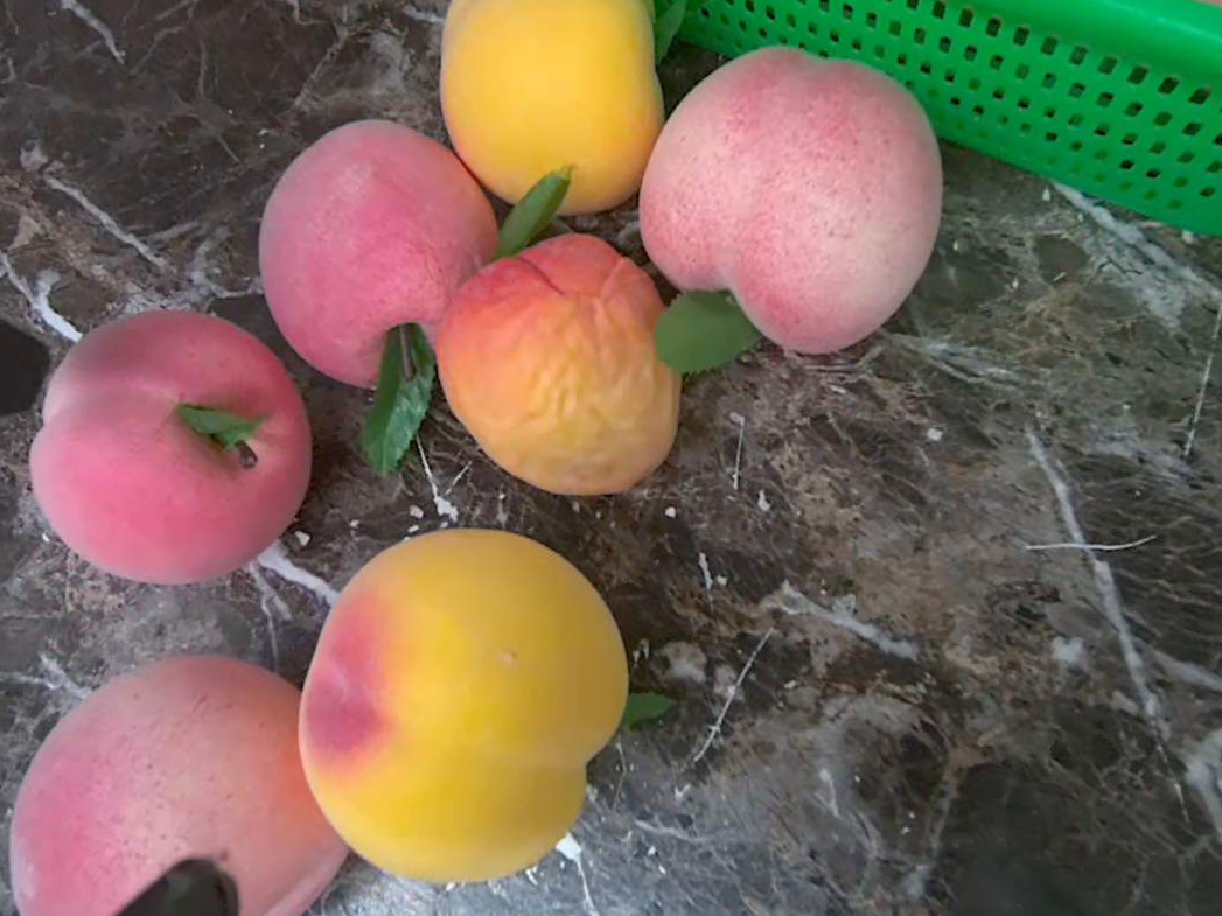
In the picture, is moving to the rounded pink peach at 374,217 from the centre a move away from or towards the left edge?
towards
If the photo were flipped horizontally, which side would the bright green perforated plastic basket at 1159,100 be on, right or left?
left
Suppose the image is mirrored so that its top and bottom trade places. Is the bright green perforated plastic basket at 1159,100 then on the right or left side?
right
